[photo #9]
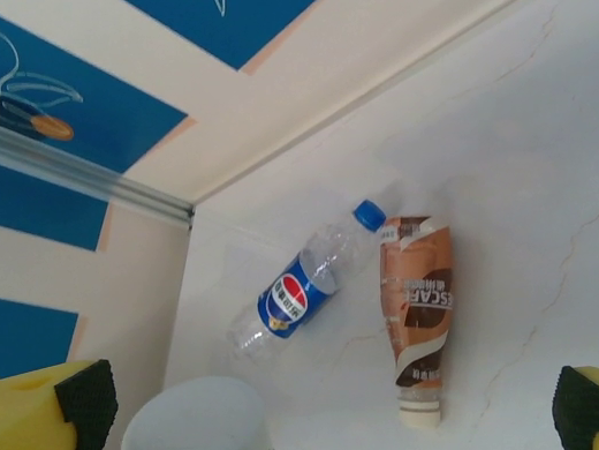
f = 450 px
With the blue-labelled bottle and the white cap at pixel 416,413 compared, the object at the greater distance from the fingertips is the blue-labelled bottle.
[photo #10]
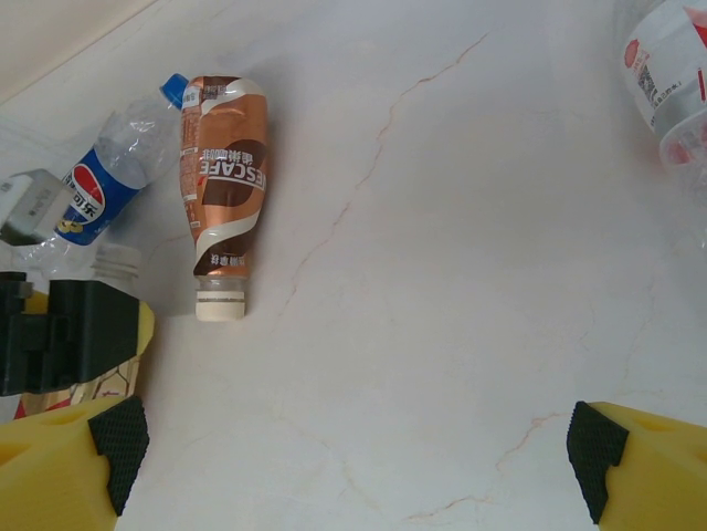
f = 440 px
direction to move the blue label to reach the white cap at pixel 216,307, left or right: right
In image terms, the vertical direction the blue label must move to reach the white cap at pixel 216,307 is down.
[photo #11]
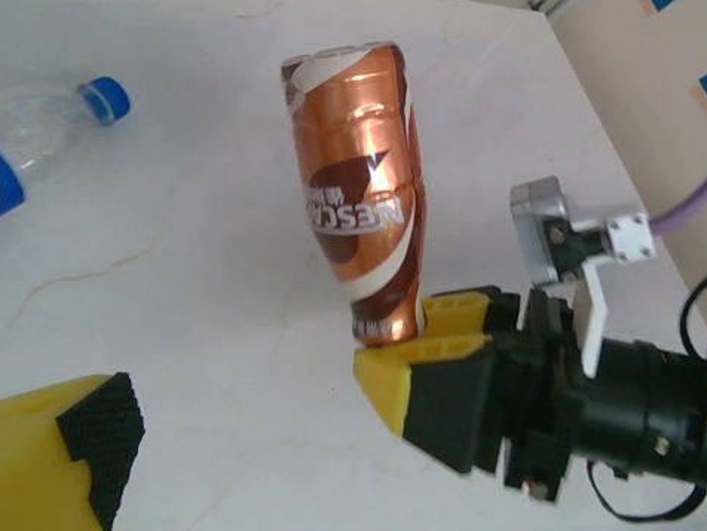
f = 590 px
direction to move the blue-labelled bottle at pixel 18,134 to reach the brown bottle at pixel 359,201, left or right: right
